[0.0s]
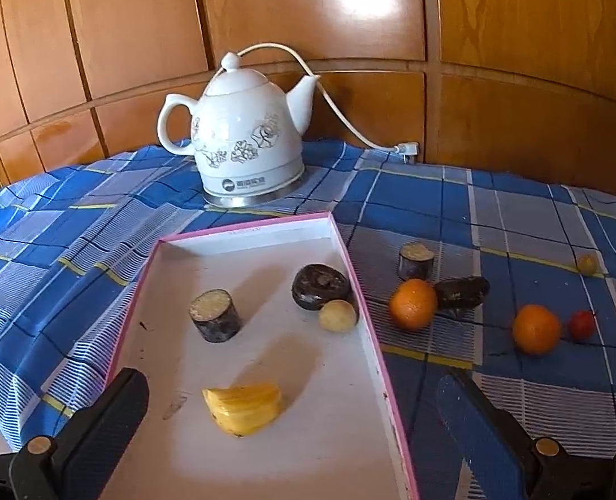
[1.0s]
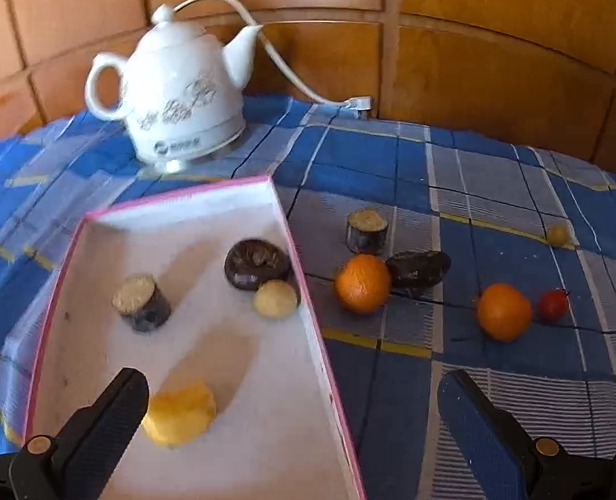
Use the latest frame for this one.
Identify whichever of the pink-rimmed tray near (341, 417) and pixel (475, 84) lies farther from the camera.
pixel (475, 84)
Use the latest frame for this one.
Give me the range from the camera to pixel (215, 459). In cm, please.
16.3
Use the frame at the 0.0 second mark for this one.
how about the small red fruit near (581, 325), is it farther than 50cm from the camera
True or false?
false
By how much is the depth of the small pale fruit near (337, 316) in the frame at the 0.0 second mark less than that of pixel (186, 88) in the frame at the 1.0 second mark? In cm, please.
8.0
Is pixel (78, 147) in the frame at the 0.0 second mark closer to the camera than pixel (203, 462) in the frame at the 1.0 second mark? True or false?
false
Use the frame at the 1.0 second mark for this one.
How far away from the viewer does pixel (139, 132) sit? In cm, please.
35.9
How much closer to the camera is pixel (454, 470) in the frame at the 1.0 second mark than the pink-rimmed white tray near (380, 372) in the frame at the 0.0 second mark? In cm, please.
4.7
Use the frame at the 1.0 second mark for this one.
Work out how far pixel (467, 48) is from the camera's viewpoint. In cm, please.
40.0
